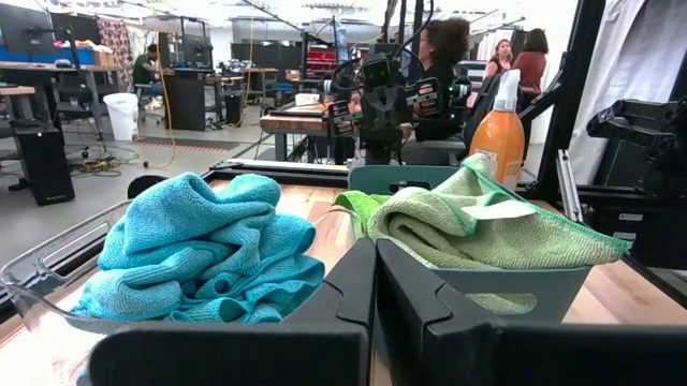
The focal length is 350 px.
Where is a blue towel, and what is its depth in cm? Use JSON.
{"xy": [204, 261], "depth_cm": 26.2}
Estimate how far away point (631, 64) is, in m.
2.855
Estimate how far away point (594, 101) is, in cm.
320.4
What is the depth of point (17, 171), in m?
3.197
